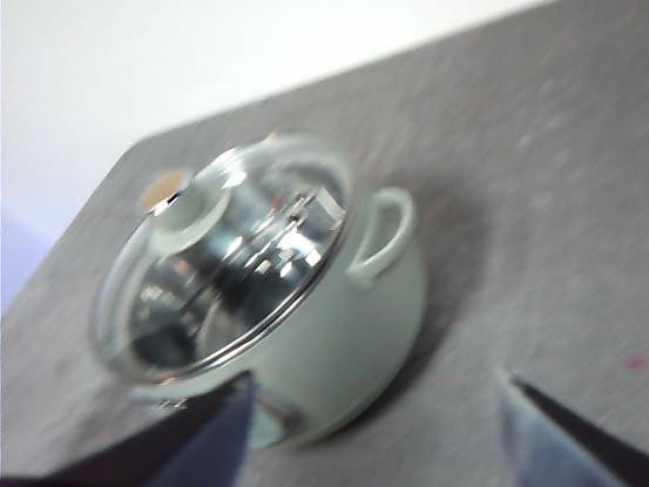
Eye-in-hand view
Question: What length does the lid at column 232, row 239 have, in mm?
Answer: Approximately 219 mm.

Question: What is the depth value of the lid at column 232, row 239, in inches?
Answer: Approximately 18.9 in.

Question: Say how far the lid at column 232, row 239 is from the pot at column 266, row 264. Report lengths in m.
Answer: Approximately 0.039 m.

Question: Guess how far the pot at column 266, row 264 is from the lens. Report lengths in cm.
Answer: Approximately 49.7 cm.

